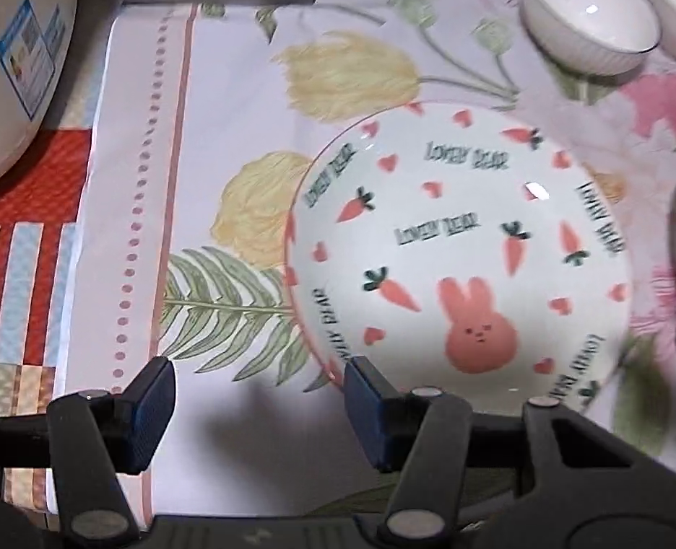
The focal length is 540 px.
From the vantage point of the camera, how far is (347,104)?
13.45 inches

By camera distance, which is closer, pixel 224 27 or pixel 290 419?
pixel 290 419

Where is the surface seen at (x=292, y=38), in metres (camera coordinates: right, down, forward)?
(-0.028, -0.167, 0.356)

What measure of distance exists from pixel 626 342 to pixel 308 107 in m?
0.253

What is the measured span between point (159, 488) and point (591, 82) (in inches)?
16.27

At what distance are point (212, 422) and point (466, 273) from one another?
0.161 m

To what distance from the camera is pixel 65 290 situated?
10.98 inches

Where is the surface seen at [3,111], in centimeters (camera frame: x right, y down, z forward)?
(-18.5, -9.1, 24.9)

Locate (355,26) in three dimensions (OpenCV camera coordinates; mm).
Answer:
(18, -181, 368)

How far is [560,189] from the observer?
31.2cm

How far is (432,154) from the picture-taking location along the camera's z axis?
321 millimetres

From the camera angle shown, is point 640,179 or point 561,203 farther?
point 640,179

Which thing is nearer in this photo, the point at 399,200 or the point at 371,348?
the point at 371,348

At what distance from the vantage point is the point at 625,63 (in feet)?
1.092

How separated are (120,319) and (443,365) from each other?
176mm

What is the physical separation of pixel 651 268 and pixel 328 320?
0.227 metres

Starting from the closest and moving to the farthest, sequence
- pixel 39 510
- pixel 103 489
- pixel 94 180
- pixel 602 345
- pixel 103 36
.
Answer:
1. pixel 103 489
2. pixel 39 510
3. pixel 602 345
4. pixel 94 180
5. pixel 103 36

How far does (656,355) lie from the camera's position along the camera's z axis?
0.986 ft

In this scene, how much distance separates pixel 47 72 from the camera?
0.285 meters

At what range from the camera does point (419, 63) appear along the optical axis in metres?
0.362

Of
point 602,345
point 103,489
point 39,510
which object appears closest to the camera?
point 103,489

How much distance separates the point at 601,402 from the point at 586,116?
208 mm

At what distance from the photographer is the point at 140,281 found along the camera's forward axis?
11.21 inches
